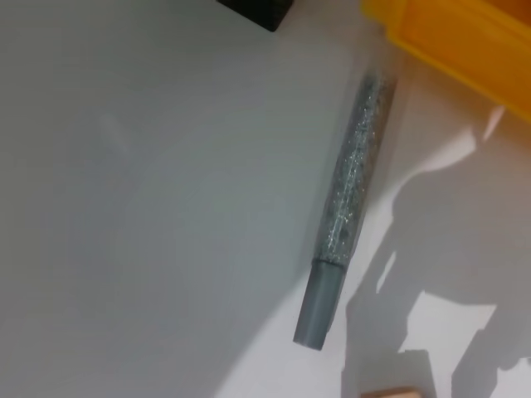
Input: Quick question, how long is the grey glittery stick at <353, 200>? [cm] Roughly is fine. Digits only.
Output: 11
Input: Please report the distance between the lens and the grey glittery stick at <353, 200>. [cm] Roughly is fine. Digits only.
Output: 20
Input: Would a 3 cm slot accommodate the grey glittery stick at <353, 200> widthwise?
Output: yes
